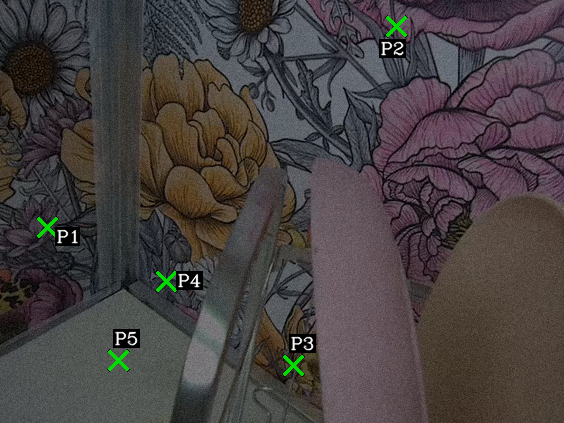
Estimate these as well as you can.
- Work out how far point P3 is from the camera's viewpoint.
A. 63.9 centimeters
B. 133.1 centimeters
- A.
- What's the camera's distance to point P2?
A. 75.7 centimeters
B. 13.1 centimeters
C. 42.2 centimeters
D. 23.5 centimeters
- C.
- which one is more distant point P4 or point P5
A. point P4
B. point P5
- A.
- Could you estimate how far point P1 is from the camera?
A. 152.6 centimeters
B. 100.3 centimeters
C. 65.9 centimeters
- C.
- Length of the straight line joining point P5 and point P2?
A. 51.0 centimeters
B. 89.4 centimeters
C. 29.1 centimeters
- A.
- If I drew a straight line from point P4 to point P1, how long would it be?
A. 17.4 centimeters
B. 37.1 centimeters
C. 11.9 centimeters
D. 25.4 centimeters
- A.
